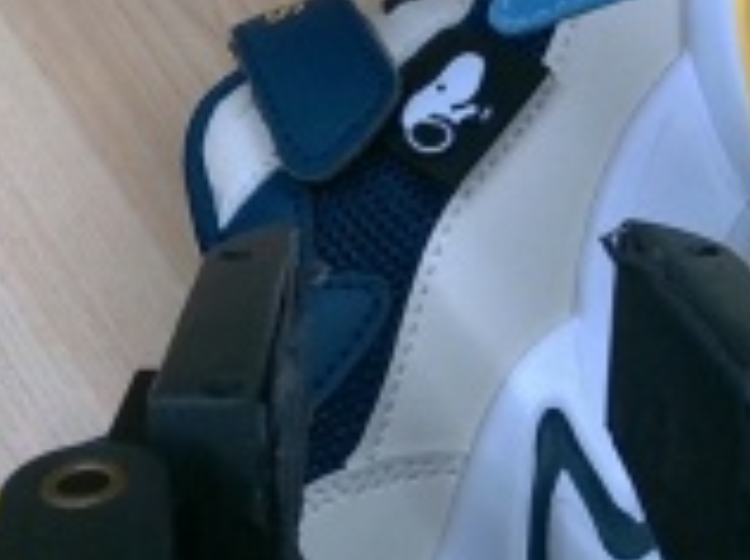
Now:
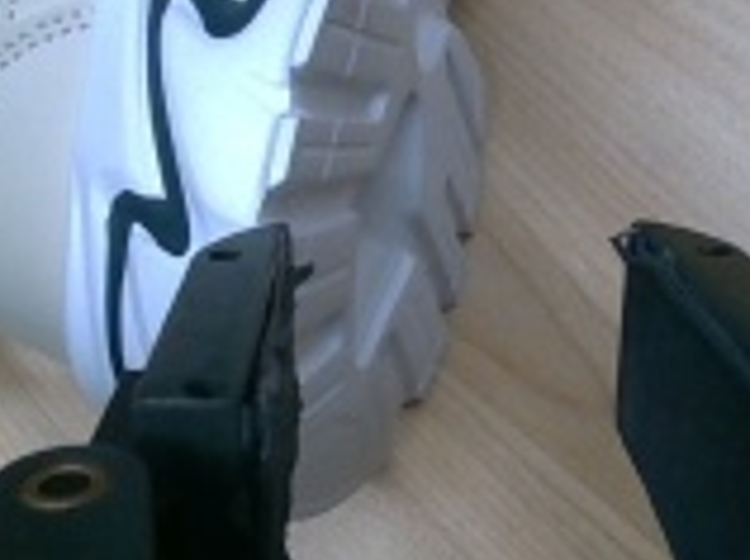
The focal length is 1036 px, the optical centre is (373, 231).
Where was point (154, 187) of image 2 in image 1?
out of view
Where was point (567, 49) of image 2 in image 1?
hidden
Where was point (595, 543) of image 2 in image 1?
out of view
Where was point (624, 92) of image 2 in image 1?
out of view
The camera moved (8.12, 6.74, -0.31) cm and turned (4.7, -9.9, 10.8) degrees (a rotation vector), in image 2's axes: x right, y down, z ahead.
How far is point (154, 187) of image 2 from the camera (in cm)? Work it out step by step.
Same point in image 1: out of view, so can't triangulate
Depth ≈ 12.7 cm
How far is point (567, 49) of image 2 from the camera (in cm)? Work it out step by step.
Same point in image 1: hidden, so can't triangulate
Depth ≈ 20.2 cm
